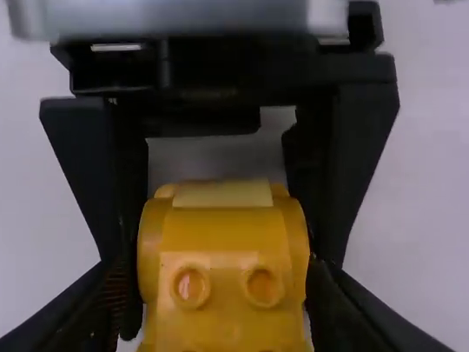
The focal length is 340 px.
how much distance between gripper fingers and the yellow block seen at x=222, y=259
That's about 0.7 centimeters.
